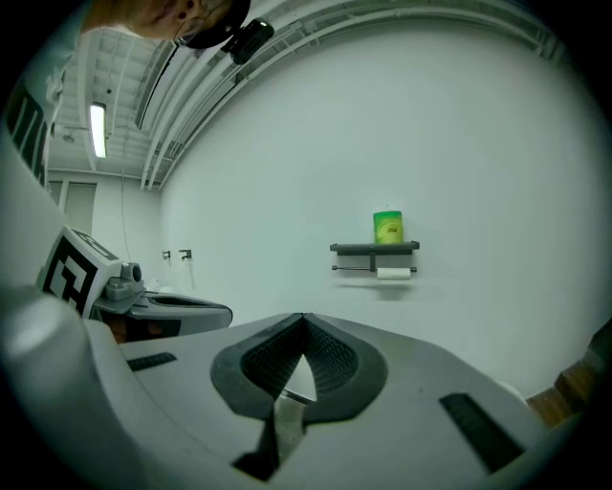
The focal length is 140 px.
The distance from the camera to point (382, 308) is 0.50m.
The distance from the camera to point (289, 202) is 0.69m.
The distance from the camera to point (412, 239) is 0.45m.
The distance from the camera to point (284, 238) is 0.71m.
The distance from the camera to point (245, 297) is 0.87m.
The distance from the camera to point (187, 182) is 1.40m.
